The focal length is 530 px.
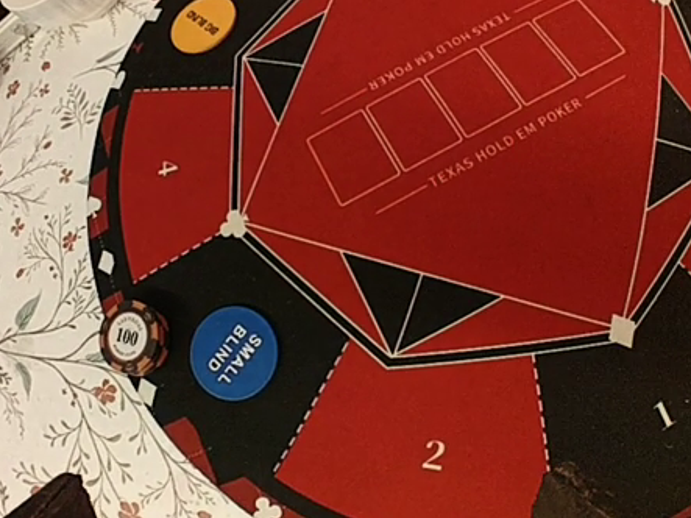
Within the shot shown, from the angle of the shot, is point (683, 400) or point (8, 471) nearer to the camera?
point (683, 400)

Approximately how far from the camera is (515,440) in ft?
0.740

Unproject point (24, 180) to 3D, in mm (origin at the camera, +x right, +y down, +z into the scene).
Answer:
(-236, -57, 340)

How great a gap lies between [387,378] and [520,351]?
0.207 ft

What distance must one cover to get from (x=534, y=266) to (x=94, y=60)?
0.336 metres

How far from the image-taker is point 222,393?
0.850 ft

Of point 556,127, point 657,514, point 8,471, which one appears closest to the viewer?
point 657,514

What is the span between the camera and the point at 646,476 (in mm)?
206

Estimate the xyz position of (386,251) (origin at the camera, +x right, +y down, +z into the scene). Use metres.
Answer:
(0.020, -0.003, 0.261)

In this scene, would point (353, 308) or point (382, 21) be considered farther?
point (382, 21)

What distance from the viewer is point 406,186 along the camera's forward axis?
26.7 centimetres

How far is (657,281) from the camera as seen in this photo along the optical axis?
8.89 inches

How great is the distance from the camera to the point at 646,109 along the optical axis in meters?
0.245

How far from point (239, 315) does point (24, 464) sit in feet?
0.610

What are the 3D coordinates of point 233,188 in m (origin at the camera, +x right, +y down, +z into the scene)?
(-0.063, -0.039, 0.291)

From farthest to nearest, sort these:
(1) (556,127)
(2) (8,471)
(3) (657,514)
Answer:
(2) (8,471)
(1) (556,127)
(3) (657,514)

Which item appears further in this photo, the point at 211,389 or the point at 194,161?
the point at 194,161

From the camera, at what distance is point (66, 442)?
0.280 meters

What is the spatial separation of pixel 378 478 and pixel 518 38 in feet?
0.796

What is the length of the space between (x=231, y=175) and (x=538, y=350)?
187 mm

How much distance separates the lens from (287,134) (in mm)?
291

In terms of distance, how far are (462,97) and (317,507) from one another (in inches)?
8.71

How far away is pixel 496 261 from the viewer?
247 millimetres
